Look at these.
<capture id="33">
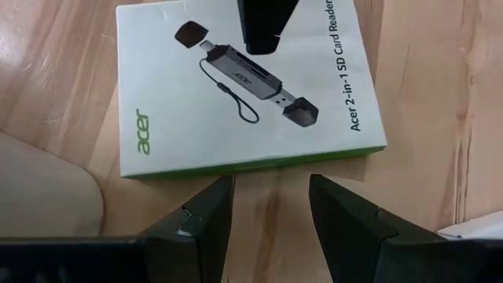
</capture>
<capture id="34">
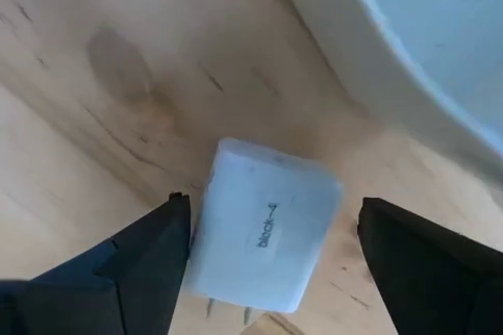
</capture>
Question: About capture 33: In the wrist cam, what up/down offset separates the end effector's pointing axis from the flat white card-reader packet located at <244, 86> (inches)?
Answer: 1.5 up

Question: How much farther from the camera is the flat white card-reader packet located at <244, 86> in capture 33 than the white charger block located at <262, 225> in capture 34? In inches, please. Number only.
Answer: 0.9

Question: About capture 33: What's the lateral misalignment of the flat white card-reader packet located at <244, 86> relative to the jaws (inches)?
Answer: 0.6 to the left

